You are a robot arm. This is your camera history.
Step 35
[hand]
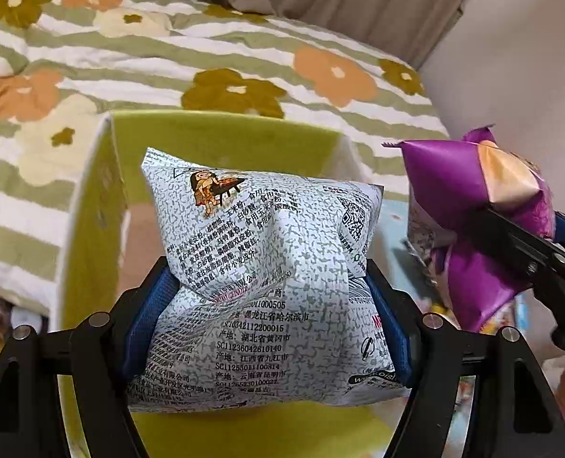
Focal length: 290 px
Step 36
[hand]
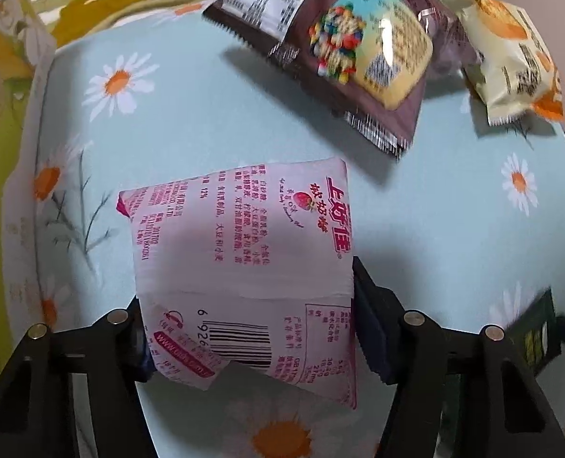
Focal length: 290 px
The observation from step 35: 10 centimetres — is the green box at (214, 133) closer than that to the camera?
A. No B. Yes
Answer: A
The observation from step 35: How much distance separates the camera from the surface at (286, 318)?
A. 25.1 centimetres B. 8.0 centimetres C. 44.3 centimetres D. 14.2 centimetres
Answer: B
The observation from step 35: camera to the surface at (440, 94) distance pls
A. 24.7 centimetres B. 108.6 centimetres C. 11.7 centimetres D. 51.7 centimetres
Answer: B
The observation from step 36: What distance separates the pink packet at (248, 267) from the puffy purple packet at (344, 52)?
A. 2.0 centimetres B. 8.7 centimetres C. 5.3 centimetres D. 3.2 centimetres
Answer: B
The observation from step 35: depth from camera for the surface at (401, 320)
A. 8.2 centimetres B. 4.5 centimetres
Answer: A
